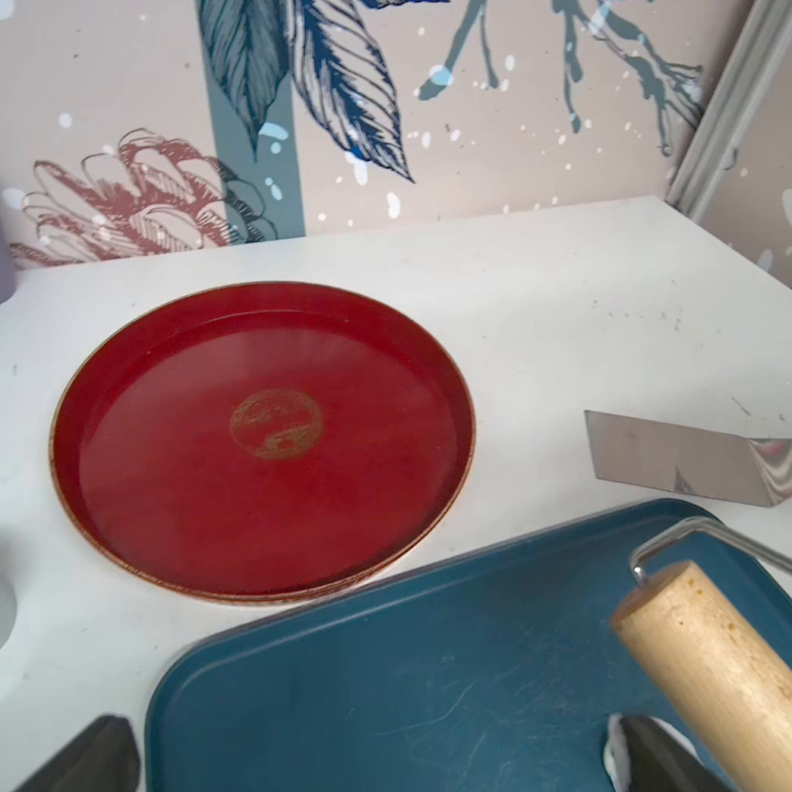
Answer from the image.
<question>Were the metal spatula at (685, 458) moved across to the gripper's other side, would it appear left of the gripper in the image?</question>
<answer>yes</answer>
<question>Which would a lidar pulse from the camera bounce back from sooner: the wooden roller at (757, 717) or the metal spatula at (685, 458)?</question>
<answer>the wooden roller</answer>
